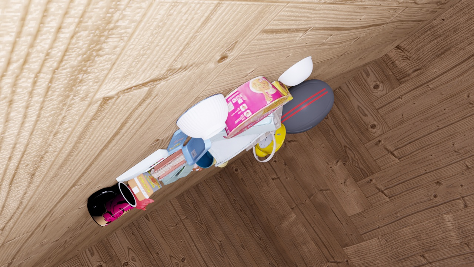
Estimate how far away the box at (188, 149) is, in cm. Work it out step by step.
Endpoints: (172, 135), (207, 151)
True size: about 9.8 cm
Size in the image = sqrt((207 - 172)^2 + (151 - 135)^2) = 38 px
Focal length: about 340 px
Depth = focal length * true size / size in the image = 340 * 9.8 / 38 = 87.7 cm
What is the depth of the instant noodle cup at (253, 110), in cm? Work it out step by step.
Endpoints: (226, 137), (289, 93)
True size: about 18.6 cm
Size in the image = sqrt((289 - 226)^2 + (137 - 93)^2) = 77 px
Depth = focal length * true size / size in the image = 340 * 18.6 / 77 = 82.1 cm
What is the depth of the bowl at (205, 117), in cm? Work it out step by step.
Endpoints: (179, 128), (225, 99)
True size: about 11.7 cm
Size in the image = sqrt((225 - 179)^2 + (128 - 99)^2) = 54 px
Depth = focal length * true size / size in the image = 340 * 11.7 / 54 = 73.7 cm
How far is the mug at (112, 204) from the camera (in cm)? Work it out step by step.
Endpoints: (90, 215), (131, 189)
True size: about 12.9 cm
Size in the image = sqrt((131 - 90)^2 + (215 - 189)^2) = 49 px
Depth = focal length * true size / size in the image = 340 * 12.9 / 49 = 89.5 cm
